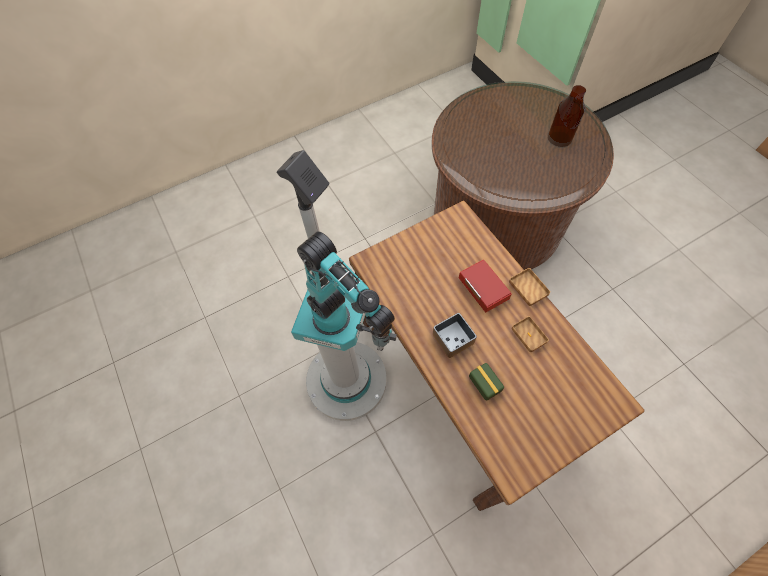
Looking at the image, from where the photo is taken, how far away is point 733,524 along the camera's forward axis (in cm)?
239.3

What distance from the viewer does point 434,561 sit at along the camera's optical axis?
2.35 metres

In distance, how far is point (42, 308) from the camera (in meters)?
3.11

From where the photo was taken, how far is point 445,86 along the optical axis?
4.07 m

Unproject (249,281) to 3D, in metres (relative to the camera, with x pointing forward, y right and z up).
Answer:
(3.166, -0.915, 0.044)

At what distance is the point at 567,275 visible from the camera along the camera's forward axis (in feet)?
10.25

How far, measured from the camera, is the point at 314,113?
3756 mm

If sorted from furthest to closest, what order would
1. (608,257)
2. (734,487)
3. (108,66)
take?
(608,257), (108,66), (734,487)

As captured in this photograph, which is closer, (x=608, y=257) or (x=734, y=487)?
(x=734, y=487)

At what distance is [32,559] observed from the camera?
2.40 m

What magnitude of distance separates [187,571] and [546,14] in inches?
154.42

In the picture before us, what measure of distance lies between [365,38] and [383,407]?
8.745 feet

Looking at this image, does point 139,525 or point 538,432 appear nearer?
point 538,432

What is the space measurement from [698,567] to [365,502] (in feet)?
5.53

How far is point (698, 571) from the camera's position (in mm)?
2299

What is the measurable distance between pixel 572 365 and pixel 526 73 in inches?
99.50

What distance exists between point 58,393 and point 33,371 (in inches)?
9.82

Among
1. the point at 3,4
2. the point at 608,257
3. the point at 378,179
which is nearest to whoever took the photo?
the point at 3,4

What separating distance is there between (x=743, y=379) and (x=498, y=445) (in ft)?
6.21

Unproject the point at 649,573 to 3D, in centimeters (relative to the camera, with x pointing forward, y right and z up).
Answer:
(230.0, 131.2, -141.1)

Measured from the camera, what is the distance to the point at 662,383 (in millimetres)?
2754

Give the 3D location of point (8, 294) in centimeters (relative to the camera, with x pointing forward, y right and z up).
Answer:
(316.7, -255.5, -4.4)

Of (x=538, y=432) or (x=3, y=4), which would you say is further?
(x=3, y=4)
